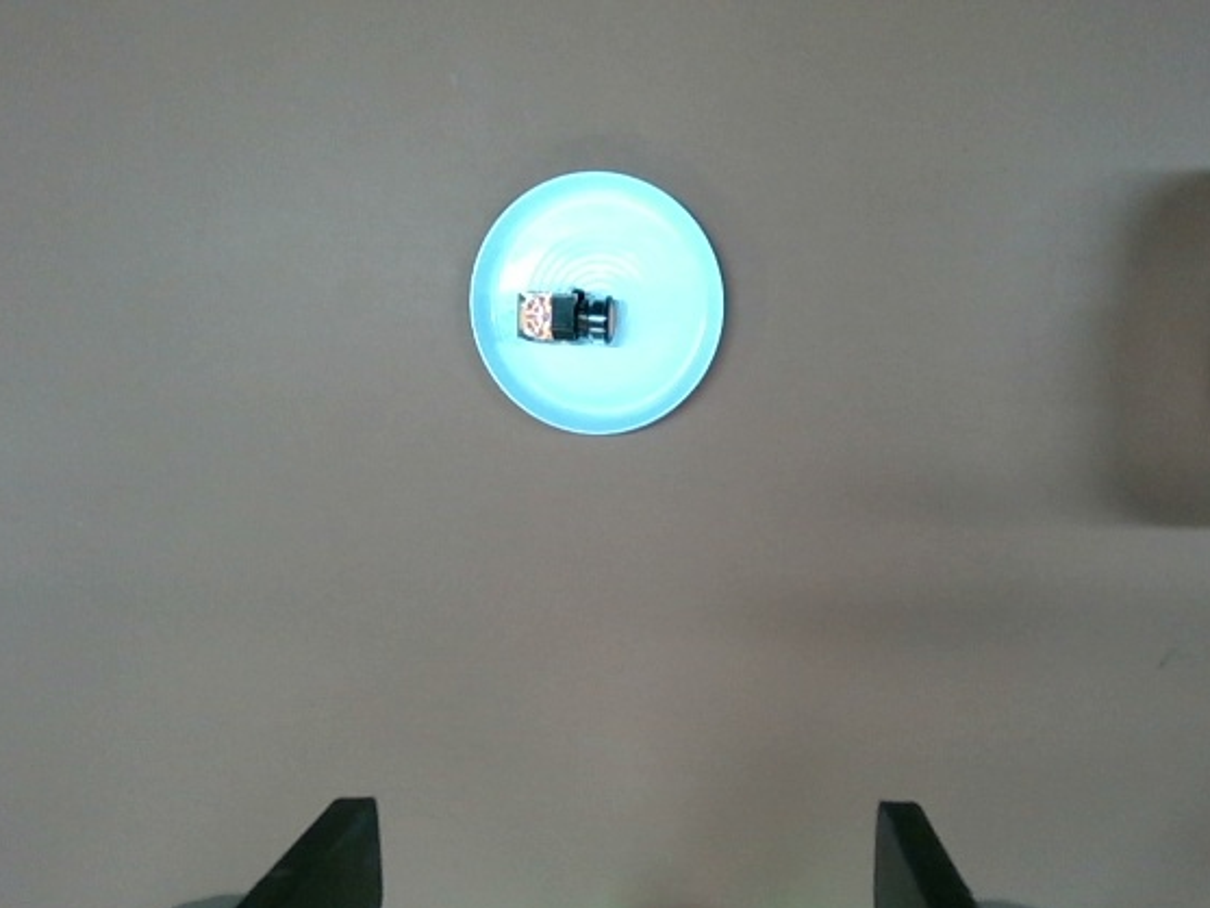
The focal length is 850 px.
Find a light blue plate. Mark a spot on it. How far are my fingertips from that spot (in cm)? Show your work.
Where the fingertips would meet: pixel (627, 849), depth ≈ 16.4 cm
Light blue plate: pixel (598, 233), depth ≈ 61.3 cm
Ahead = object depth − fingertip depth = 61.3 − 16.4 = 44.9 cm
Right of the fingertips ≈ -5.0 cm
Down from the fingertips ≈ -27.9 cm
Distance = √(ahead² + right² + down²) = √(44.9² + (-5.0)² + (-27.9)²) = 53.1 cm
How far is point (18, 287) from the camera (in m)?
0.65
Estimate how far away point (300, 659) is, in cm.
70.2
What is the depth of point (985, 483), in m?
0.64
